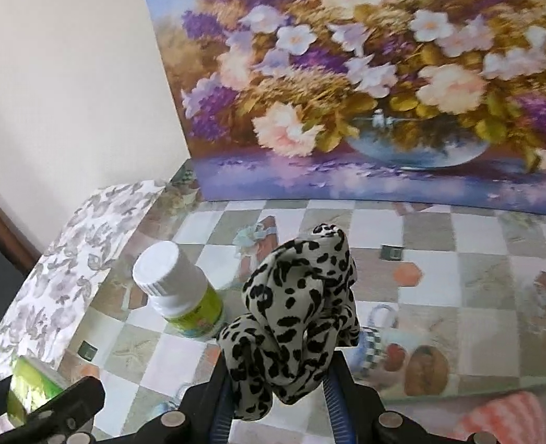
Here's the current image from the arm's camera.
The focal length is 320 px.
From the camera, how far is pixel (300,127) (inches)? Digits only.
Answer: 14.8
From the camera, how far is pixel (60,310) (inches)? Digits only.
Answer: 16.4
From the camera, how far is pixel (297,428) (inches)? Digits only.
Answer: 8.8
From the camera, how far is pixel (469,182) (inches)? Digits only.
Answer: 12.9
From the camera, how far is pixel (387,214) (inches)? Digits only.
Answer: 14.5
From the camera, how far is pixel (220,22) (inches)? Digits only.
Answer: 13.1
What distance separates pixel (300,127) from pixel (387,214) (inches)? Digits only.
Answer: 5.8
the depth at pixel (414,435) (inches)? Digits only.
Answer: 2.4
